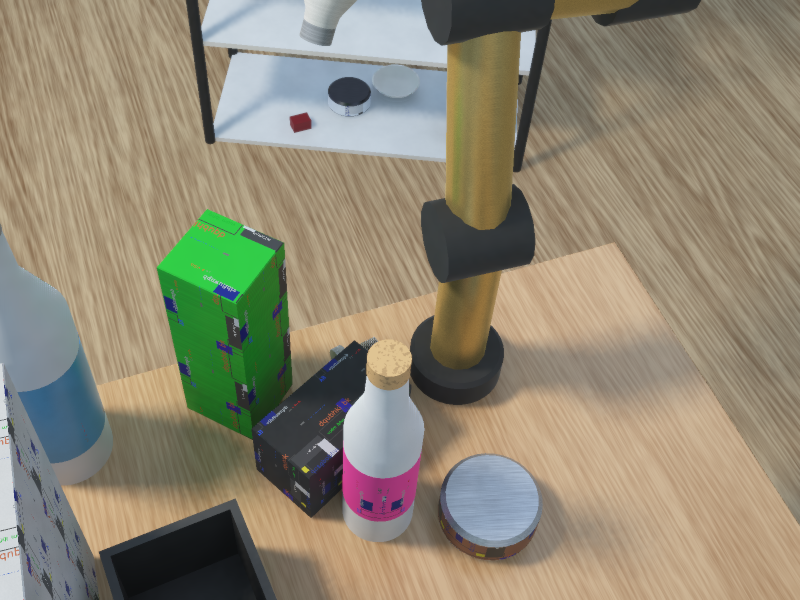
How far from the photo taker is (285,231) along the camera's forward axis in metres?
1.850

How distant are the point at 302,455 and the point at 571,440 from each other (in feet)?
0.833

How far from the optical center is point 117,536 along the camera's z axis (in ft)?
2.765

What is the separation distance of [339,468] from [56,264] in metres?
1.102

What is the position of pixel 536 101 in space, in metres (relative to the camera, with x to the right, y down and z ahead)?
(0.279, -0.406, 2.094)

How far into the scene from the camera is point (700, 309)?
1.792m

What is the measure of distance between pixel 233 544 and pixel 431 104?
1.386 metres

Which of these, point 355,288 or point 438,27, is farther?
point 355,288

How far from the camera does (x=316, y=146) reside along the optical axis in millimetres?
1970

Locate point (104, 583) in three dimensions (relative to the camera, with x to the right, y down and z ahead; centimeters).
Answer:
(-23.6, 22.7, 81.9)

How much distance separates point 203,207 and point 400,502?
46.37 inches

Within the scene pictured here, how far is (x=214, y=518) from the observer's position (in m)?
0.771

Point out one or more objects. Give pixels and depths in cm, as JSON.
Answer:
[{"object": "can", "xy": [489, 506], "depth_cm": 83.8}, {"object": "bottle", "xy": [382, 448], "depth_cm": 73.3}]

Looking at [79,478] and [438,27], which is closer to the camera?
[438,27]

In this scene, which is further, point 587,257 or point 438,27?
point 587,257

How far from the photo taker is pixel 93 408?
0.825 meters

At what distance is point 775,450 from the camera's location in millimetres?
1629

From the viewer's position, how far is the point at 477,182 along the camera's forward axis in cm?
74.6
